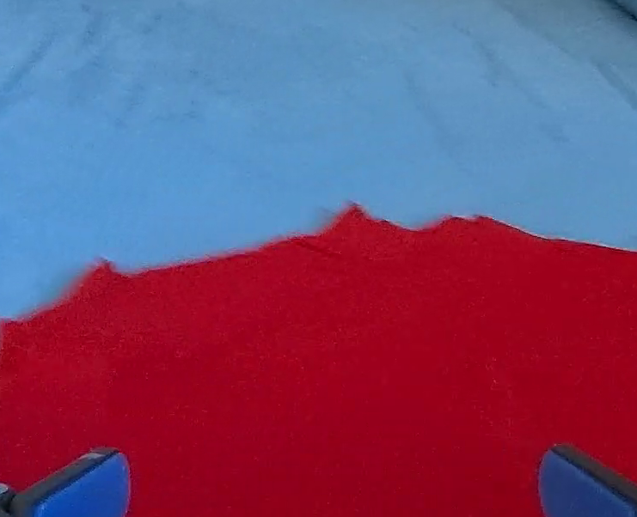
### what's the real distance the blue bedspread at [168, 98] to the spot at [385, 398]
13.8 inches

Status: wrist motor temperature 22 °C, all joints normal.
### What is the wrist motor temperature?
22 °C

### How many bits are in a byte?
Eight bits

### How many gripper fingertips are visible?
Two gripper fingertips are visible.

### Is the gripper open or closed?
It's open.

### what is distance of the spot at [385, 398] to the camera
10.8 inches

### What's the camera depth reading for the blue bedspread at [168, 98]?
20.4 inches

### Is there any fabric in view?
Yes, there is fabric in view.

